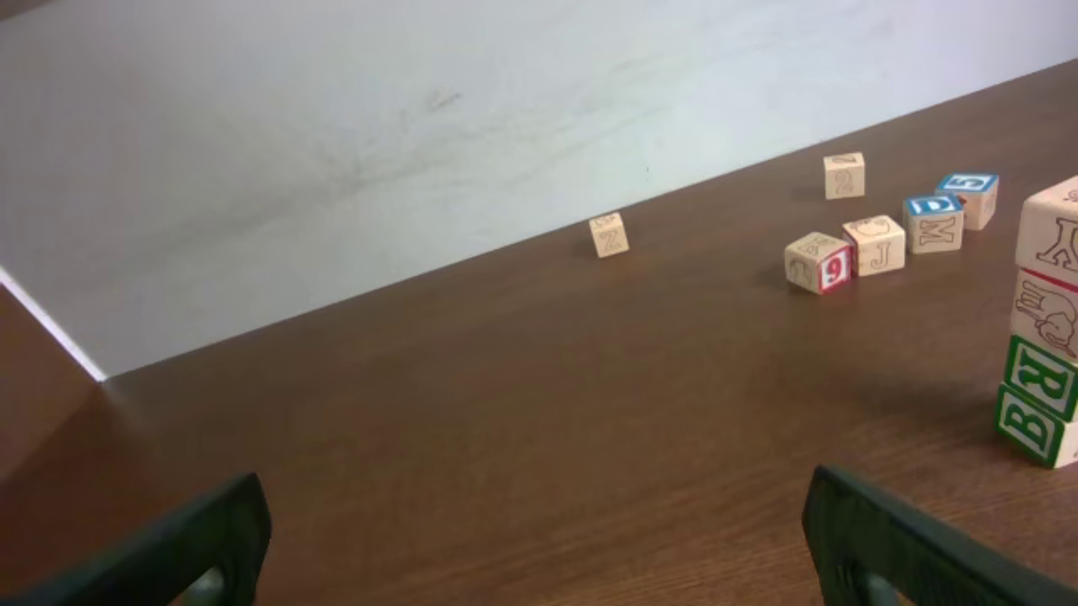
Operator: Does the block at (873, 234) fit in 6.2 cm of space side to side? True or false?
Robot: true
